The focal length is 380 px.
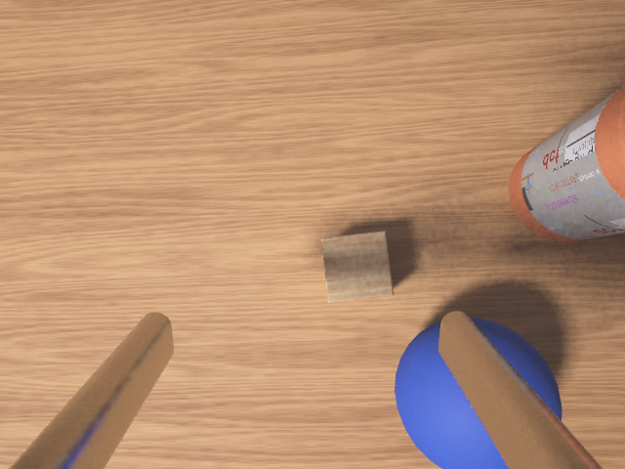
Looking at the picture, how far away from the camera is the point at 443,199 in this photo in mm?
213

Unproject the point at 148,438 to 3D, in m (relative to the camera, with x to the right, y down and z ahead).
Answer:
(-0.090, 0.112, 0.210)

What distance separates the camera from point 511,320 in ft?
0.666

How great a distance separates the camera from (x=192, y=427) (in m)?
0.209

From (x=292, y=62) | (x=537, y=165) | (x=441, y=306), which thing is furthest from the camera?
(x=292, y=62)

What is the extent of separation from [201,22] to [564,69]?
21.6cm

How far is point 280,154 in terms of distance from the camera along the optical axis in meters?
0.223

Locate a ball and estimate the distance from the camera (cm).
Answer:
(445, 405), 14.3 cm

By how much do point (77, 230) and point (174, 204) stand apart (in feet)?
0.198

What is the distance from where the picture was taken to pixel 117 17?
0.242m

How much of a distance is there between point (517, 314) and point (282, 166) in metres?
0.151

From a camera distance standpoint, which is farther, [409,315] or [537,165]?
[409,315]

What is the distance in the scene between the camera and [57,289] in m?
0.224

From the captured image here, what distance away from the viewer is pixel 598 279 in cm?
20.2

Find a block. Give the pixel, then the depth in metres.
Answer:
[356,267], 0.182 metres

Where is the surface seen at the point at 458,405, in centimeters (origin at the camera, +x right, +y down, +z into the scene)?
(5.4, 6.3, 14.1)

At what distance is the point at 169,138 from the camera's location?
230mm

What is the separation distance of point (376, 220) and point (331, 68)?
9.5cm

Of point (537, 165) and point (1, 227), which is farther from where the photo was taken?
point (1, 227)
